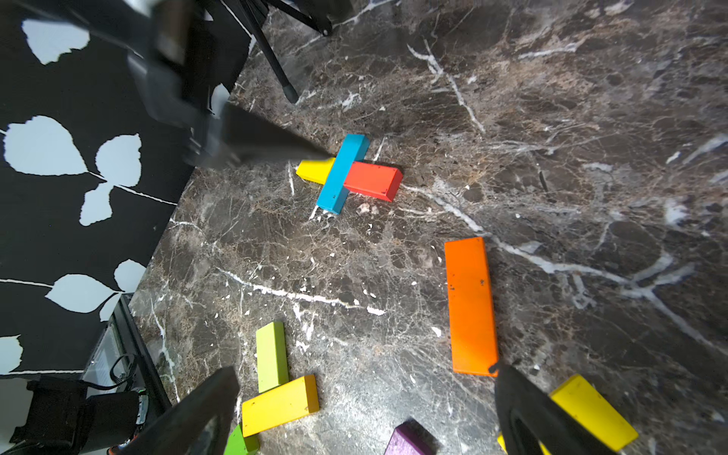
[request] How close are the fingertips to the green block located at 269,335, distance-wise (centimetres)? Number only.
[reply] 21.4
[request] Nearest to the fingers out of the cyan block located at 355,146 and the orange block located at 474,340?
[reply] orange block
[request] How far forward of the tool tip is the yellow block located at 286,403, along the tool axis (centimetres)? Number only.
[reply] 8.5
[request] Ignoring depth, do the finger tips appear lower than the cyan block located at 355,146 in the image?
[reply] yes
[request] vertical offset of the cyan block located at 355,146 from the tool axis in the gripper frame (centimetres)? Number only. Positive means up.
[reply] 4.0
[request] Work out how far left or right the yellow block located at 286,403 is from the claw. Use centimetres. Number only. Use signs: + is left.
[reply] 7.1
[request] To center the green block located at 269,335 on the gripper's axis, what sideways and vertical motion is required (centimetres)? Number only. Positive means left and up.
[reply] (10.1, -12.9)
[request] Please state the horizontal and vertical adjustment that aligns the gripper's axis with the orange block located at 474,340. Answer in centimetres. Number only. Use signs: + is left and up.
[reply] (-7.7, -5.2)
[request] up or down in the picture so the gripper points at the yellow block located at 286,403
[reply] down
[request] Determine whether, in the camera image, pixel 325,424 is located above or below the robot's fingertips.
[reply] below
